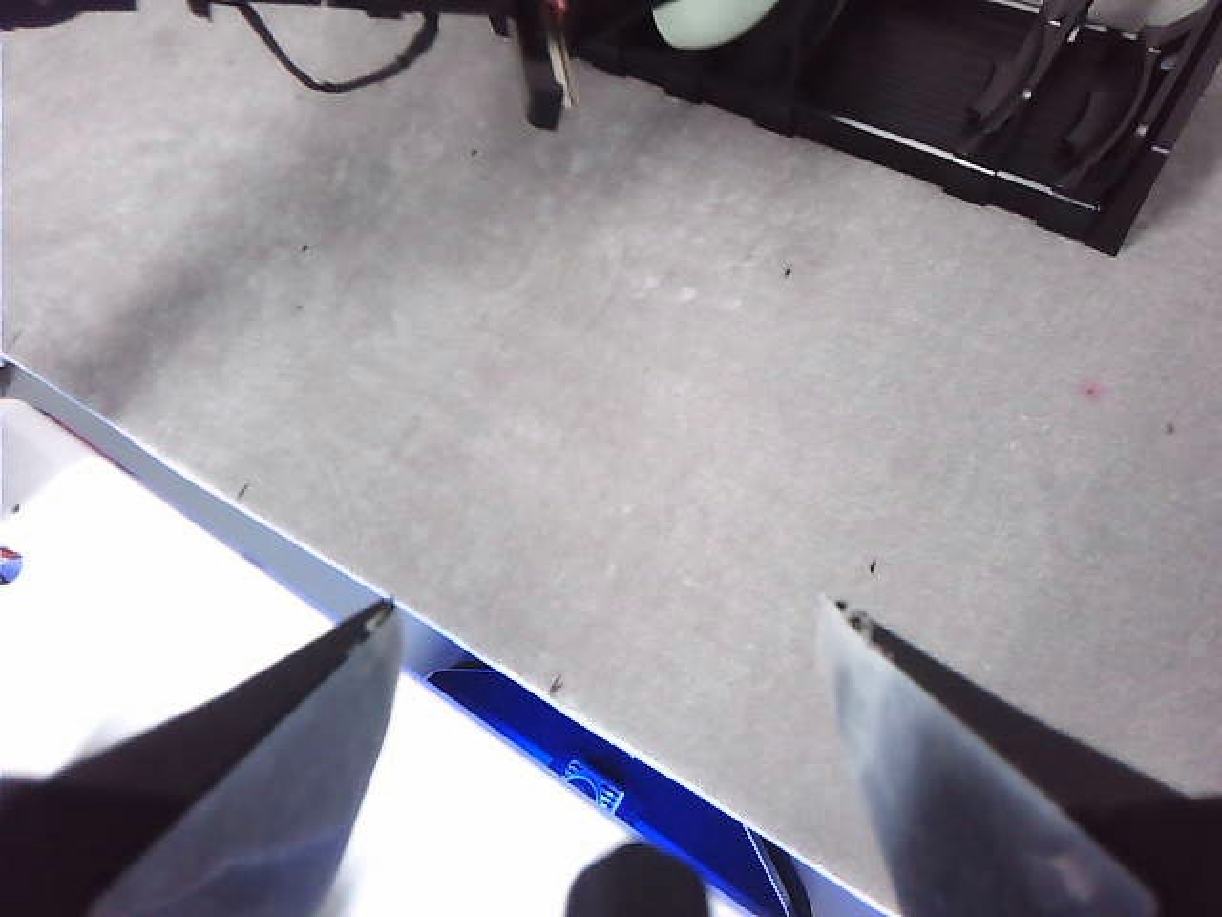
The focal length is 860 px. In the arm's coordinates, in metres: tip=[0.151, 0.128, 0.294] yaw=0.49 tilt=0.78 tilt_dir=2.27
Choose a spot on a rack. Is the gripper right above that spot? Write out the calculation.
Rack: at (955, 115)
Going straight down, the gripper lands at: (745, 746)
Error right in the picture ≈ 0.127 m
Error up in the picture ≈ 0.319 m
Picture right, in the arm's axes = (cos(yaw), sin(yaw)) = (cos(0.49), sin(0.49)) = (0.882, 0.471)
Picture up, in the arm's axes = (-sin(yaw), cos(yaw)) = (-0.471, 0.882)
Move = error right × picture right + error up × picture up = 0.127 × (0.882, 0.471) + 0.319 × (-0.471, 0.882) = (-0.038, 0.341) m
New position = tip + move = (0.151, 0.128) + (-0.038, 0.341) = (0.113, 0.469) m
Length of the move = √((-0.038)² + 0.341²) = 0.343 m
Lined up (within 0.02 m)? 0.343 ≥ 0.02, so no
